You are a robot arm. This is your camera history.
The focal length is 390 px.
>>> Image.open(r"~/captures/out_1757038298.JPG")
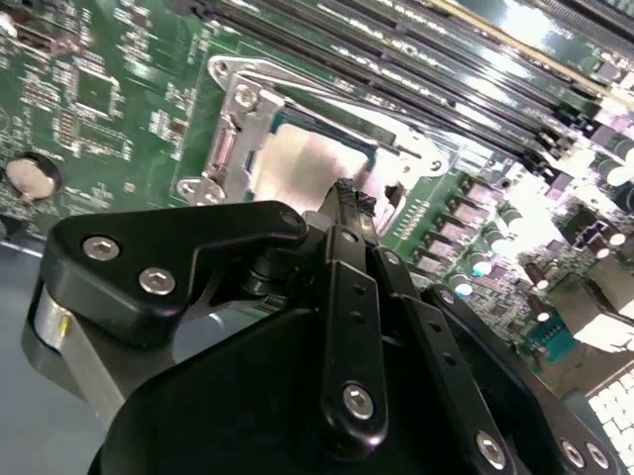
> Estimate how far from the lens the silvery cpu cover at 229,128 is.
around 15.6 cm
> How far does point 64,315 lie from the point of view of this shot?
around 7.0 cm
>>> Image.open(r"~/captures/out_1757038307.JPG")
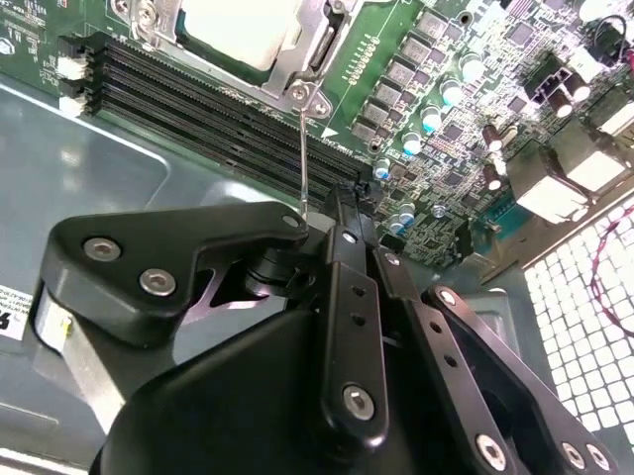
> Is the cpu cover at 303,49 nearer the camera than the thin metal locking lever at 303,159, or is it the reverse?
the cpu cover
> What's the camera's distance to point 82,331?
around 6.7 cm
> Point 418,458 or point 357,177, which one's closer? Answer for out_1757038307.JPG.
point 418,458
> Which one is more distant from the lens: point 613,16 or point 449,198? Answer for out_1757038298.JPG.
point 449,198
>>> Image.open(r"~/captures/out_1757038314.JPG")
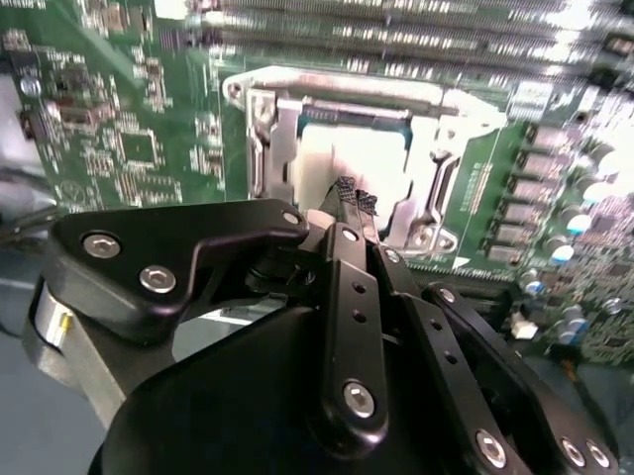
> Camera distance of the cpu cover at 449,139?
around 14.4 cm
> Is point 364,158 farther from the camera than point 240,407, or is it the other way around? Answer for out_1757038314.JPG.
point 364,158
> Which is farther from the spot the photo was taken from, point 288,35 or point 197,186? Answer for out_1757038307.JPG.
point 197,186
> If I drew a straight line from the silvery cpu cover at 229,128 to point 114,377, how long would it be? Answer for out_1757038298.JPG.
around 11.4 cm
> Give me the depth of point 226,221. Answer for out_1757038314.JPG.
around 9.7 cm
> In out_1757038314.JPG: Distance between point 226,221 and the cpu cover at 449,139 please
around 9.1 cm
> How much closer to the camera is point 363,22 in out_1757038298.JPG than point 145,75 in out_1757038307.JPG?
4.8 cm
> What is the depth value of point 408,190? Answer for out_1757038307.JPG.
around 20.8 cm
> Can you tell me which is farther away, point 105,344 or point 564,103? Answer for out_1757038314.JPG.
point 564,103
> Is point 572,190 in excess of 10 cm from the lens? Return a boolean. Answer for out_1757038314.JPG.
true
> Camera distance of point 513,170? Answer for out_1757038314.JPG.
around 15.1 cm
